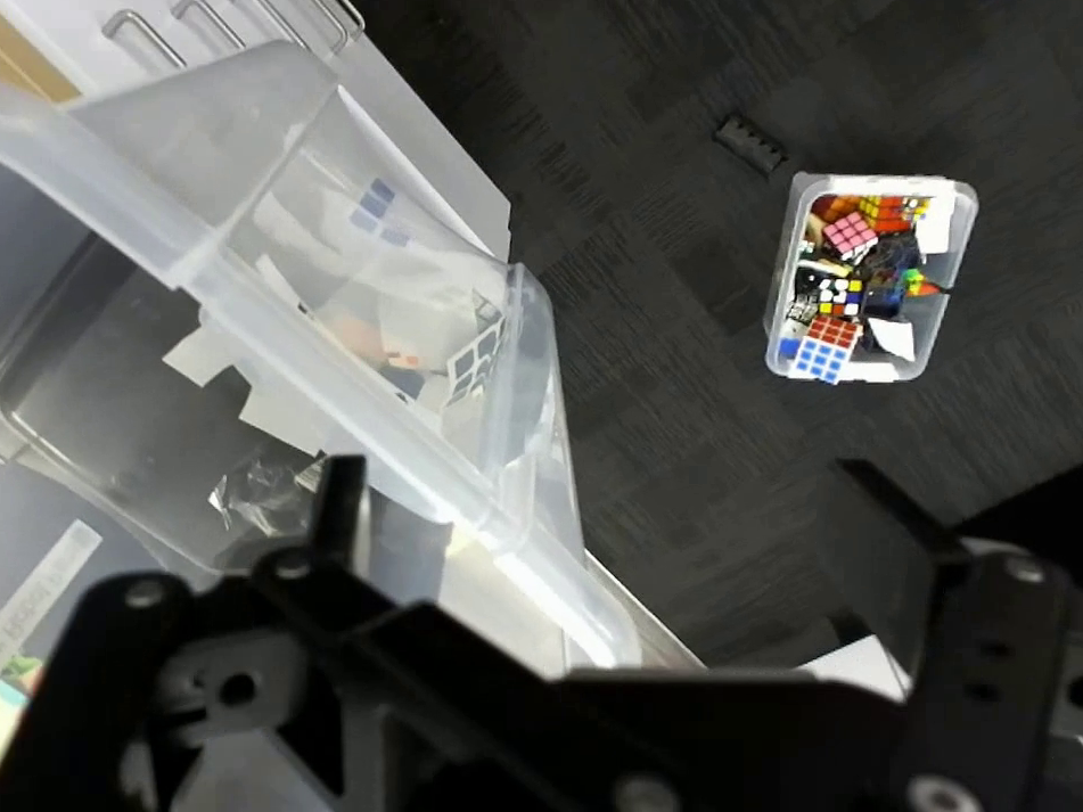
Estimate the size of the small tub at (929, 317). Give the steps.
True span ≈ 33.6 cm
Opposite edges: (847, 382), (888, 175)
Span in pixels = √((888 − 847)² + (382 − 175)²) = 211 px
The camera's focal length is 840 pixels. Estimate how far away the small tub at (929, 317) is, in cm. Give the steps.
Depth = focal length × true span / span in pixels = 840 × 33.6 / 211 = 133.8 cm
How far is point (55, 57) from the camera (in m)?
0.561
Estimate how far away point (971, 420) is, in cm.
155.1
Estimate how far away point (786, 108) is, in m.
1.311
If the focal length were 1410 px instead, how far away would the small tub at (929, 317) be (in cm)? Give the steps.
Depth = focal length × true span / span in pixels = 1410 × 33.6 / 211 = 224.5 cm
